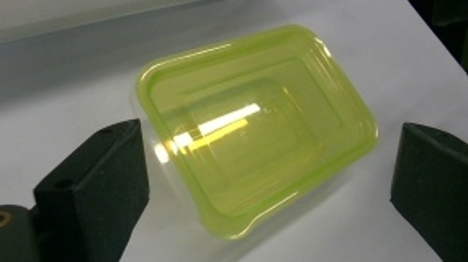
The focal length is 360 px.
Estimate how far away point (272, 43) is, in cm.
25.1
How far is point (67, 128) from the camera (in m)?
0.218
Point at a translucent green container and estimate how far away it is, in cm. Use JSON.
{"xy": [262, 121], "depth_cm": 27.7}
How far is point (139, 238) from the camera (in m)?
0.210
